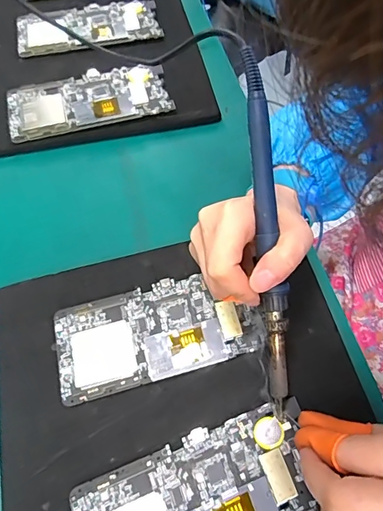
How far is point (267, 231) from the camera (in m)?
0.268
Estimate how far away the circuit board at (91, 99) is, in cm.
42.2
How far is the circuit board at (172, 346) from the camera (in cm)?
31.3
